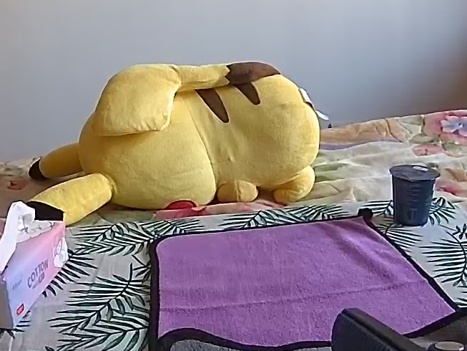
Question: Which way should I slide the crop box to centre the tissue box @ (2, 296), left or right?
Answer: left

Question: Of the right or left border of the picture, which does the tissue box @ (2, 296) sit nearer to?
Answer: left

